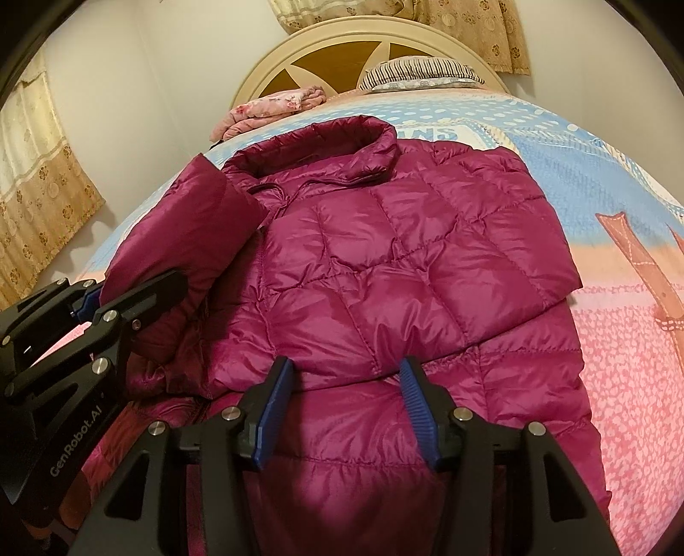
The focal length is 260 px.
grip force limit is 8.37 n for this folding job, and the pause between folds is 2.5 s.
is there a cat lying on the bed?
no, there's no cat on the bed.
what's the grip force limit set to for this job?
8.37 n
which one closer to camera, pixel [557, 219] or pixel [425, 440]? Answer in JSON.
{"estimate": "pixel [425, 440]"}
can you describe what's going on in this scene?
a quilted magenta jacket is laid out on a bed with a colorful patterned cover, and one sleeve is folded up on the left. black gripper jaws with blue pads reach in from the left and bottom edges. behind it there's a curved headboard, a striped pillow, a folded pink blanket and some patterned curtains.
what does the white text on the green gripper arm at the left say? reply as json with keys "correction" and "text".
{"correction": "the gripper arm is black, not green", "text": "GenRobot.AI"}
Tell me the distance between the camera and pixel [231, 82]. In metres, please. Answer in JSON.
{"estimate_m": 1.186}
